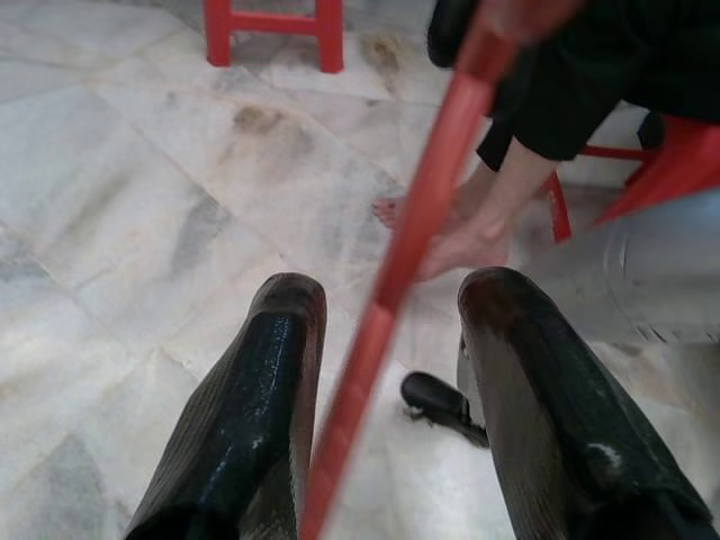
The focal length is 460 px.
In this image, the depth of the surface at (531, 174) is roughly 67.1 centimeters.
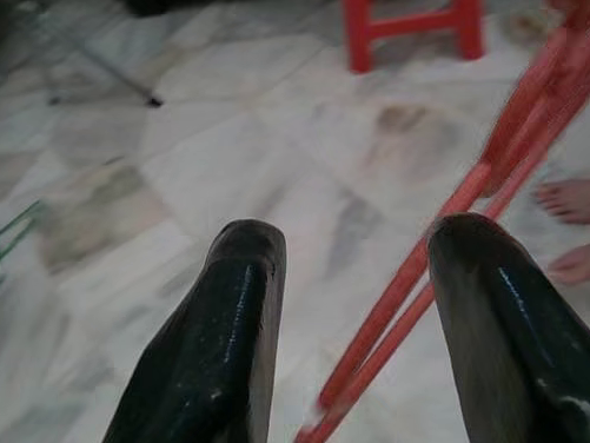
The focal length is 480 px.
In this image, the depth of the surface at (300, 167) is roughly 106.9 centimeters.
